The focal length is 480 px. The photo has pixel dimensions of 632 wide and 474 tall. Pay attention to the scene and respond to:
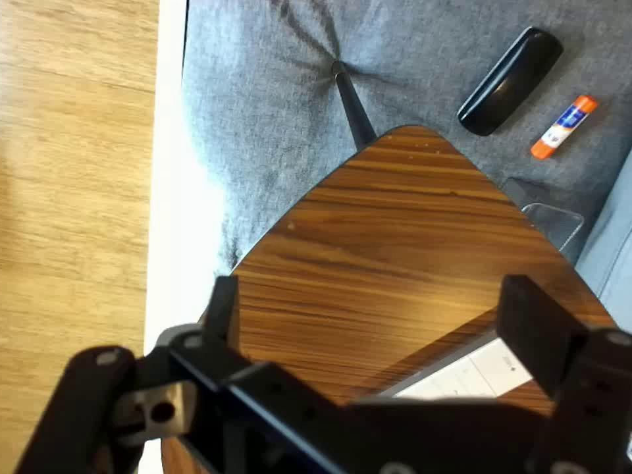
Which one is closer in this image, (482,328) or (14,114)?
(482,328)

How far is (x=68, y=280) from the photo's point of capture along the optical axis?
129.6 centimetres

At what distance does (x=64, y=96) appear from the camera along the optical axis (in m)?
1.113

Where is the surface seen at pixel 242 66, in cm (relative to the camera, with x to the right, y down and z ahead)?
(-10.9, -25.3, 71.0)

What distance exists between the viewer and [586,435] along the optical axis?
0.261 feet

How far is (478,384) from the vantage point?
0.336 meters

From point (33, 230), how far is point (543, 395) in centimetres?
127.1

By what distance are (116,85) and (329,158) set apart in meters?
0.642

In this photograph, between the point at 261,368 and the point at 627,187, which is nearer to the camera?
the point at 261,368

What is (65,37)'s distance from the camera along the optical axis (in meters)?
1.064

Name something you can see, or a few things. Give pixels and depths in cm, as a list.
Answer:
- remote (467, 374): 33.2 cm

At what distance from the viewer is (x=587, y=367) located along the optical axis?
0.333ft

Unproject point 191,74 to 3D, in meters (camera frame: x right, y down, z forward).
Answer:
(-0.191, -0.250, 0.731)

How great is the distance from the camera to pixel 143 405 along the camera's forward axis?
0.107 metres

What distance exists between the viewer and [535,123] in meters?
0.762

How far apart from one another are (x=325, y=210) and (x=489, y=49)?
0.547m

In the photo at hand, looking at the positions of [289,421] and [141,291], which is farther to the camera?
[141,291]

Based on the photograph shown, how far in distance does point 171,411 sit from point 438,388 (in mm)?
261
